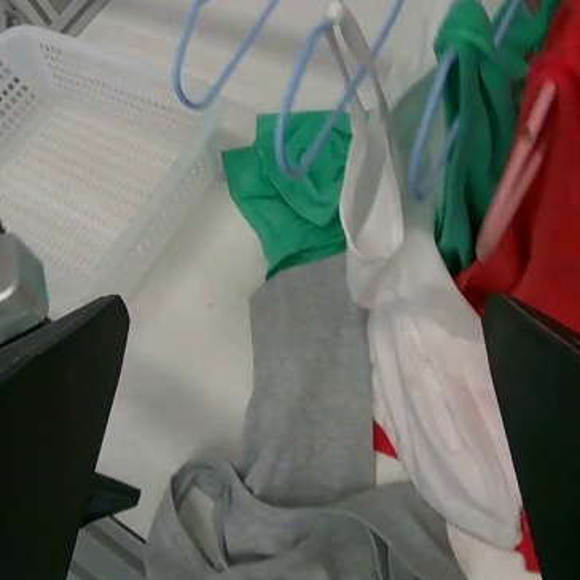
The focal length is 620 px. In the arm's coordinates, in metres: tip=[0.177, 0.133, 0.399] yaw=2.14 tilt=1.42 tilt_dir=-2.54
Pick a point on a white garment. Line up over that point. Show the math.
White garment: pixel (435, 400)
Spot straight below the gripper: (414, 512)
Offset right in the image ≈ 0.024 m
Offset up in the image ≈ 0.068 m
Image right, in the arm's axes = (cos(yaw), sin(yaw)) = (cos(2.14), sin(2.14)) = (-0.539, 0.842)
Image up, in the arm's axes = (-sin(yaw), cos(yaw)) = (-0.842, -0.539)
Move = offset right × image right + offset up × image up = 0.024 × (-0.539, 0.842) + 0.068 × (-0.842, -0.539) = (-0.070, -0.016) m
Target = tip + move = (0.177, 0.133) + (-0.070, -0.016) = (0.107, 0.117) m
Distance to move = √((-0.070)² + (-0.016)²) = 0.072 m
Already lined up (within 0.02 m)? 0.072 ≥ 0.02, so no
